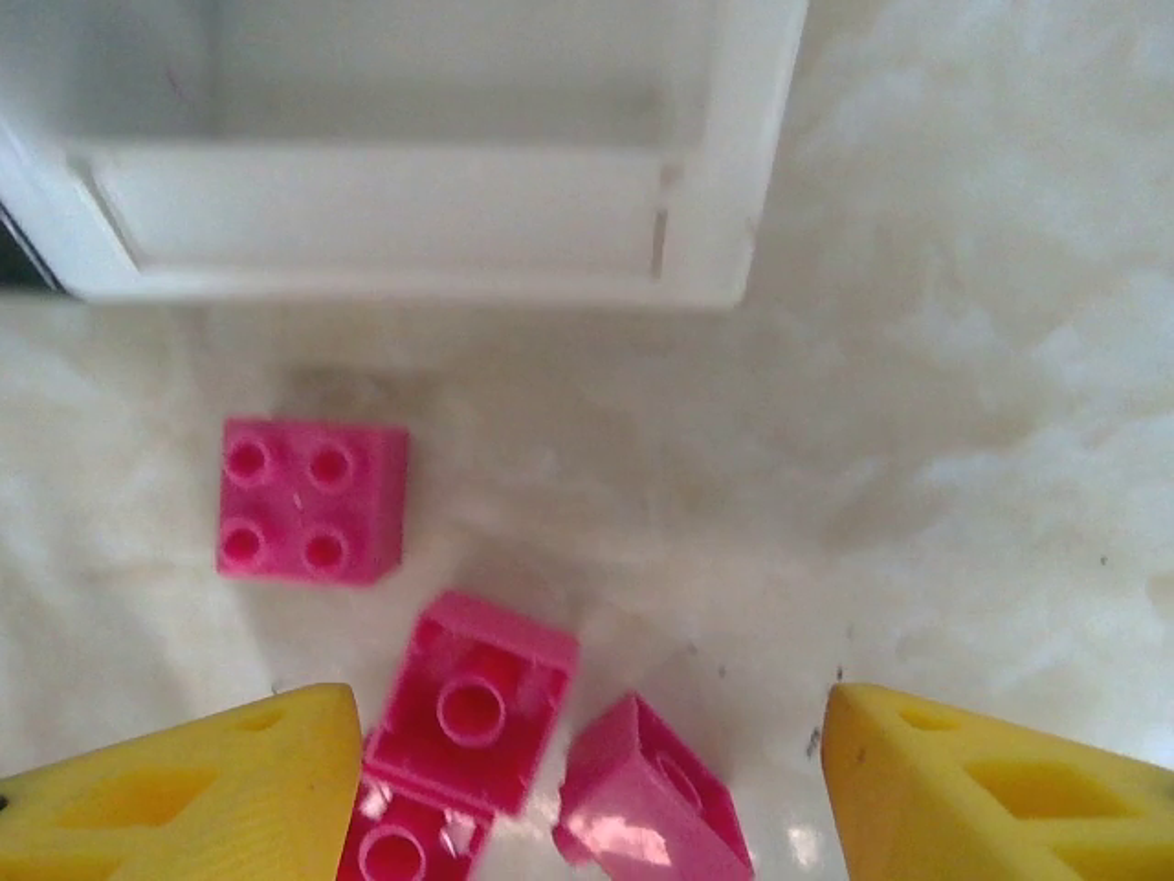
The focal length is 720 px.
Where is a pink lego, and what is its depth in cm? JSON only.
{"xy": [312, 490], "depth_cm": 13.9}
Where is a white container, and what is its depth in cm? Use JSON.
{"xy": [536, 151], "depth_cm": 11.4}
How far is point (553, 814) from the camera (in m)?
0.159
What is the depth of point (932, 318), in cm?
15.4
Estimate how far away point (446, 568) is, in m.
0.159
